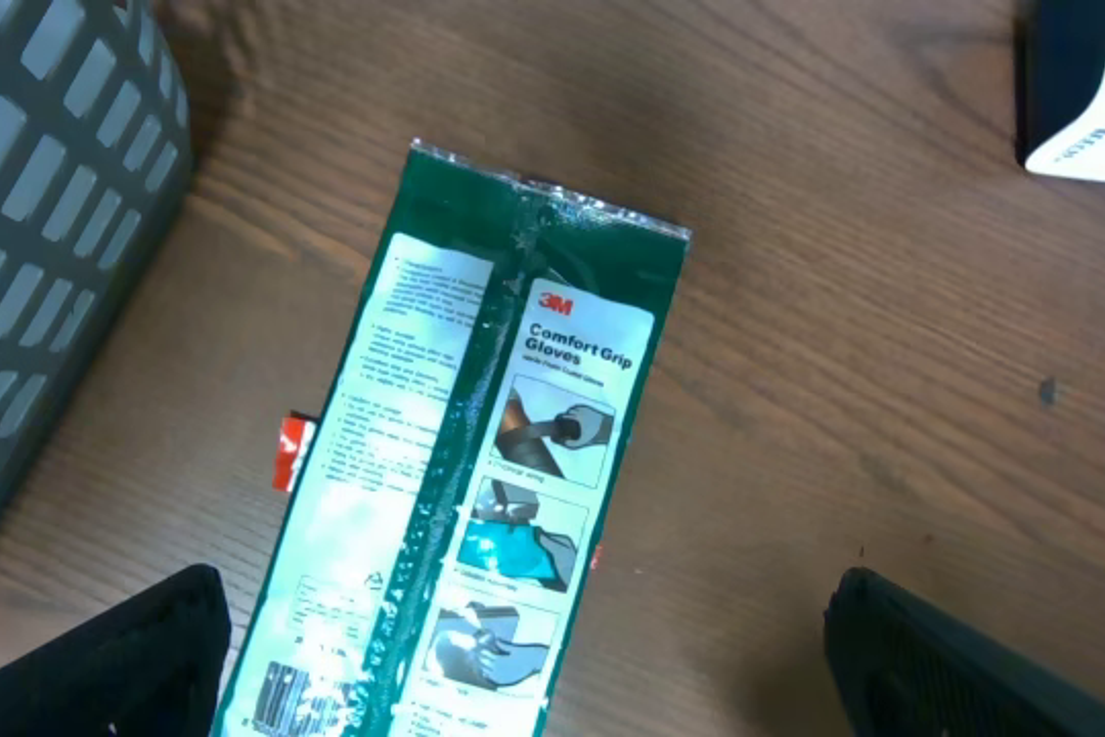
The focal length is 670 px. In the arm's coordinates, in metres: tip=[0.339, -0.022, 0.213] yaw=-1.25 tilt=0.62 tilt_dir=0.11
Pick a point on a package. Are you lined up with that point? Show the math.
Package: pixel (475, 451)
Where the gripper would land if lowered straight down: (453, 515)
Offset right in the image ≈ 0.009 m
Offset up in the image ≈ 0.028 m
Image right, in the arm's axes = (cos(yaw), sin(yaw)) = (cos(-1.25), sin(-1.25)) = (0.315, -0.949)
Image up, in the arm's axes = (-sin(yaw), cos(yaw)) = (0.949, 0.315)
Move = offset right × image right + offset up × image up = 0.009 × (0.315, -0.949) + 0.028 × (0.949, 0.315) = (0.029, 0.000) m
Target = tip + move = (0.339, -0.022) + (0.029, 0.000) = (0.368, -0.022) m
Length of the move = √(0.029² + 0.000²) = 0.029 m
Lined up (within 0.02 m)? 0.029 ≥ 0.02, so no
